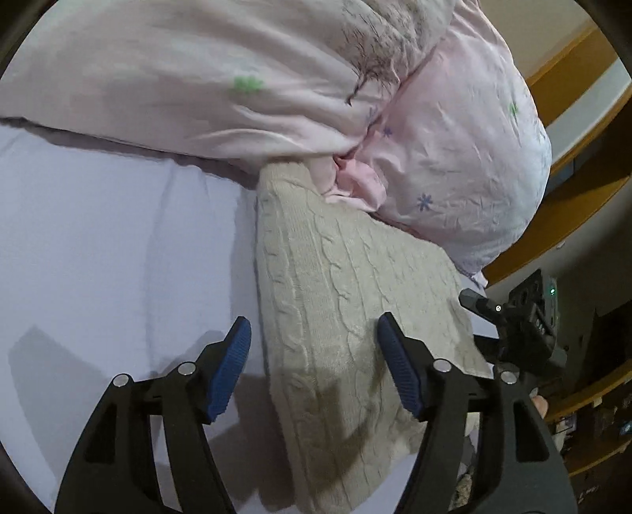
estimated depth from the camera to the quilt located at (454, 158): 236 millimeters.
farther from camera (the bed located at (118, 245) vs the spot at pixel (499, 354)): The spot at pixel (499, 354).
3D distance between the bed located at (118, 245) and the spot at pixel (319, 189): 181 millimeters.
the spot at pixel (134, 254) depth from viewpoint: 114 millimeters.
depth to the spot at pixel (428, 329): 156 millimeters.
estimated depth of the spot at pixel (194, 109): 134 millimeters.
